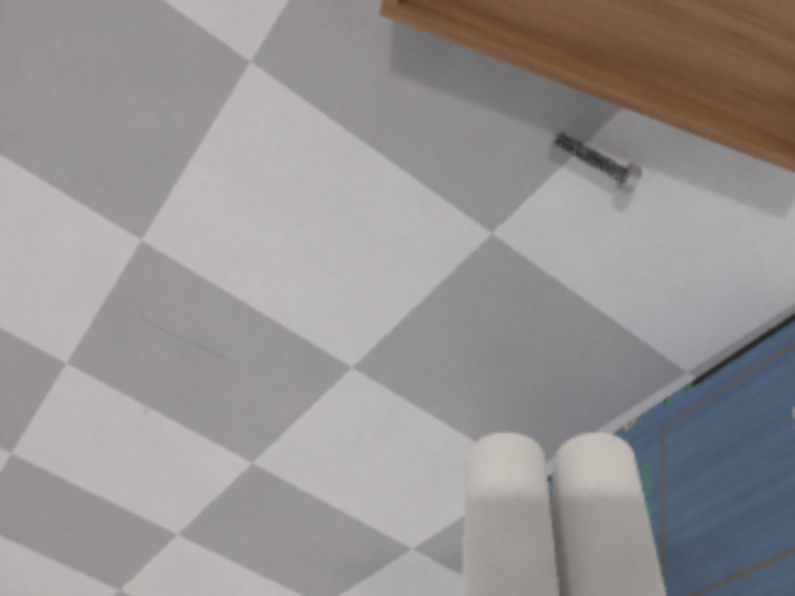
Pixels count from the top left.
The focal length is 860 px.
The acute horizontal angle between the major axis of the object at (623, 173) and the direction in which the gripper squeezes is 28 degrees.
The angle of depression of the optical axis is 46 degrees.
